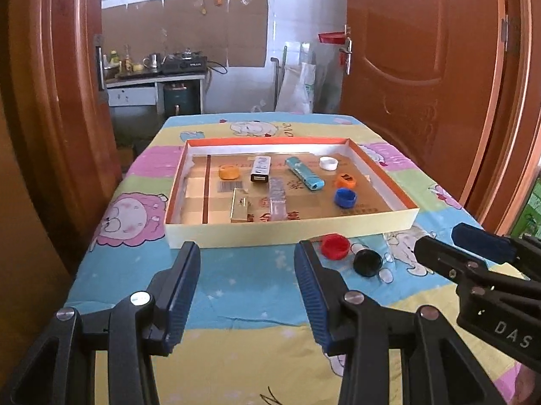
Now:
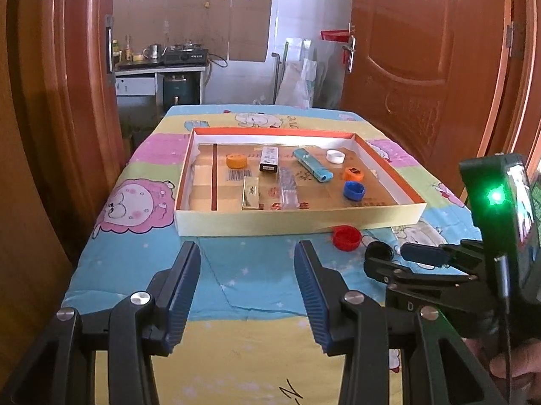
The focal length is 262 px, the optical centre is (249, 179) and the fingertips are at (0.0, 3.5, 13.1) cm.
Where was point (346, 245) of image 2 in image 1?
[334, 254]
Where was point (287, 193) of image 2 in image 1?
[276, 204]
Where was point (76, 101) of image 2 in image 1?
[68, 119]
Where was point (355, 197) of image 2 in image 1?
[346, 205]
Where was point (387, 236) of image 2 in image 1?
[378, 244]
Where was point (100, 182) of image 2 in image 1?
[96, 195]
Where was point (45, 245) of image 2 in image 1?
[43, 259]
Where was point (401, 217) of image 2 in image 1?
[394, 223]
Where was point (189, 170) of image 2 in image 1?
[182, 182]
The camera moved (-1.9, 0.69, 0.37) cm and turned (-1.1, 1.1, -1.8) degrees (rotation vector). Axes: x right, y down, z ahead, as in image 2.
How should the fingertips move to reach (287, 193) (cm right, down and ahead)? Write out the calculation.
In image 1: (276, 204)
Lens distortion: small
With the camera's turn undone = (276, 204) rotated by (1.1, -1.1, 1.8) degrees = (270, 200)
Parallax in x = 270 - 287 = -17 px
Pixels from centre = 270 - 249 = 21 px
Depth = (focal length × move right - pixels from centre × move ahead) / parallax = (262 × (-1.9) - 21 × 0.37) / (-17) = (-497.8 - 7.77) / (-17) = -505.57 / (-17) = 29.7 cm
Right of the camera = (x - centre x) × depth / focal length = (287 - 249) × 29.7 / 262 = 4.3 cm
Down from the camera = (y - centre y) × depth / focal length = (193 - 179) × 29.7 / 262 = 1.6 cm
Offset = (right, down, depth) - fingertips = (4.3, 1.6, 29.7) - (0.0, 3.5, 13.1) = (4.3, -1.9, 16.6) cm
Between the fingers? no
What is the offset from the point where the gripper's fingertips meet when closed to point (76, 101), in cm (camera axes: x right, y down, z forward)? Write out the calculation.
In image 1: (68, 119)
Lens distortion: too large to triangulate
Estimated depth ≈ 23.5 cm
Right of the camera ≈ -19.1 cm
Down from the camera ≈ -8.6 cm
Offset = (right, down, depth) - fingertips = (-19.1, -8.6, 23.5) - (0.0, 3.5, 13.1) = (-19.1, -12.1, 10.4) cm
Between the fingers? no
